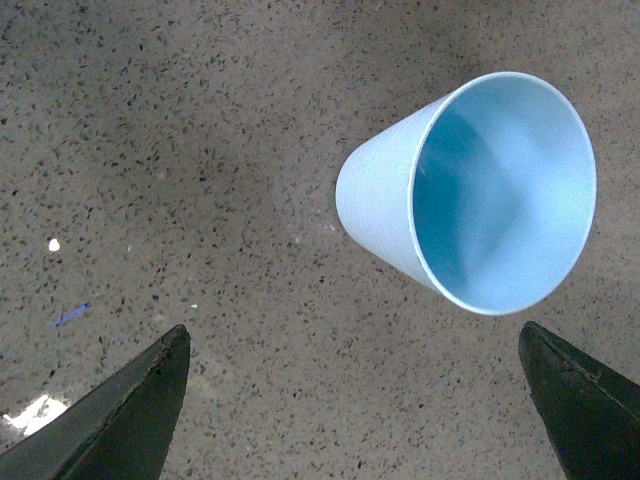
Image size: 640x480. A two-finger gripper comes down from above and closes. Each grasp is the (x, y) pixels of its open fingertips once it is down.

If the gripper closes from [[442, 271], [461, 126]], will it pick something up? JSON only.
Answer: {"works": false, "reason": "too_narrow"}

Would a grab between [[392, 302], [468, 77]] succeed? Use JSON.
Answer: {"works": true}

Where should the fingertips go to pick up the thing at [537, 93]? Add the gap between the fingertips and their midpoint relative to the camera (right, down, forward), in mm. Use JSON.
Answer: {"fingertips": [[448, 314], [454, 77]], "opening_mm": 90, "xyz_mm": [50, -17, 152]}

